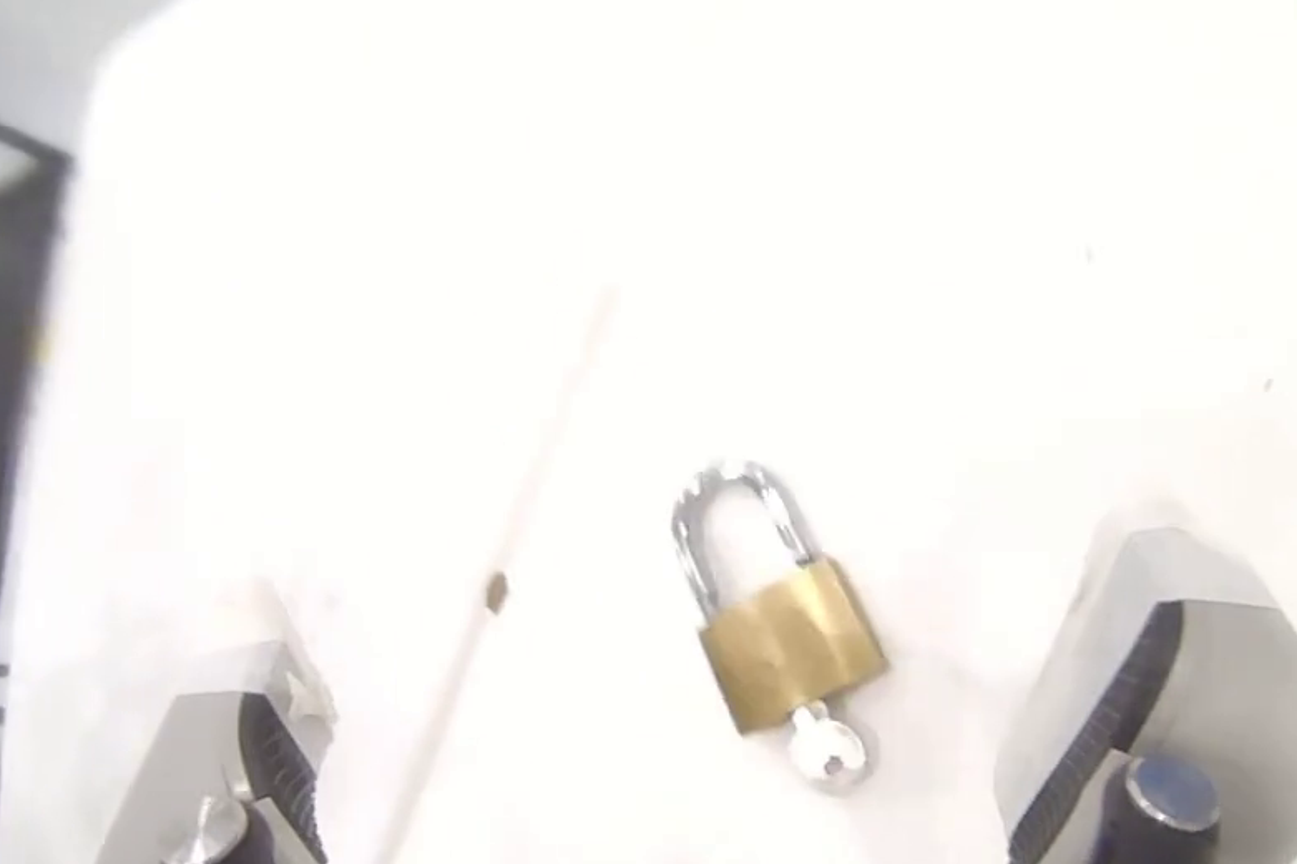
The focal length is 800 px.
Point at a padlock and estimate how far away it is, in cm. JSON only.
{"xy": [801, 642], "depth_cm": 21.2}
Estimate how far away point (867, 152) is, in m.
0.230
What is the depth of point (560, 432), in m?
0.279
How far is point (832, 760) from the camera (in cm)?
21.5
